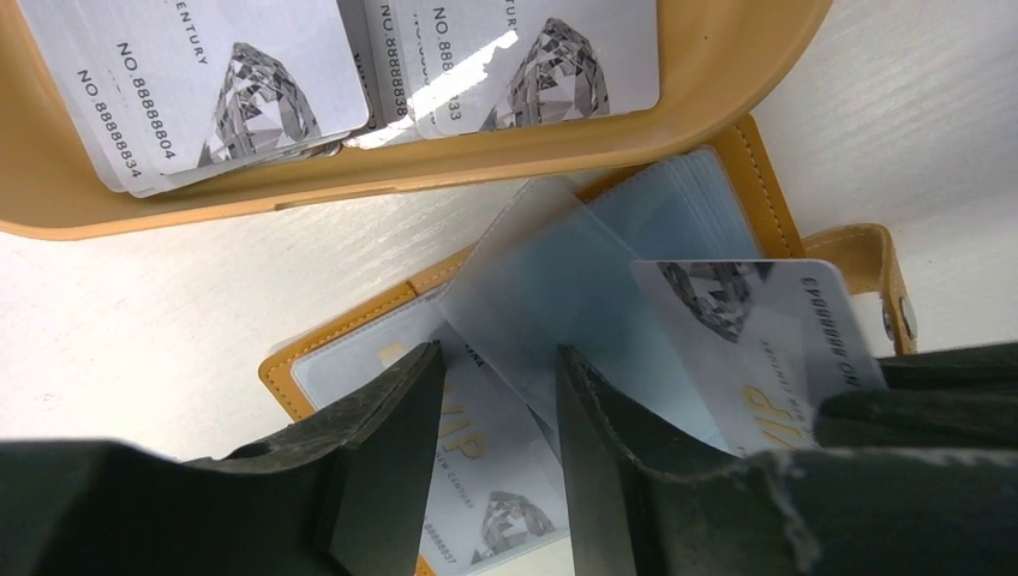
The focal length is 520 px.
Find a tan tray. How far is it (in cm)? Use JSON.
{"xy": [732, 41], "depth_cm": 11.4}
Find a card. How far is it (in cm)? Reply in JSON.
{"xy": [539, 60], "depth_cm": 12.1}
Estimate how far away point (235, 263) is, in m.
0.155
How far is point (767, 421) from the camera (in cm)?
12.5
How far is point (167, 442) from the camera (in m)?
0.182
